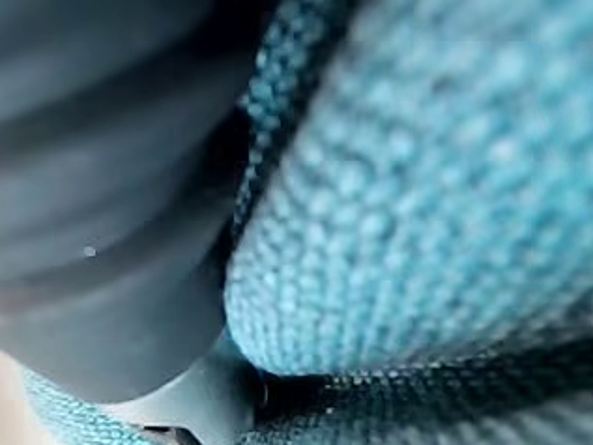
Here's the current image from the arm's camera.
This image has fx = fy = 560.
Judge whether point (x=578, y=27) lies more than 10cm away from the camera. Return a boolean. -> False
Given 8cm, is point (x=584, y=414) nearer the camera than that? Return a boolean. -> True
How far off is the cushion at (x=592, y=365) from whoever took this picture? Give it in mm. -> 53mm
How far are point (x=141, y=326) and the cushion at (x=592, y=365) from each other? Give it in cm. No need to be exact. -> 5cm
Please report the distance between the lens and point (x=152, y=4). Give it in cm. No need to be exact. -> 5cm
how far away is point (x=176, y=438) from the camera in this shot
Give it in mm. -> 81mm
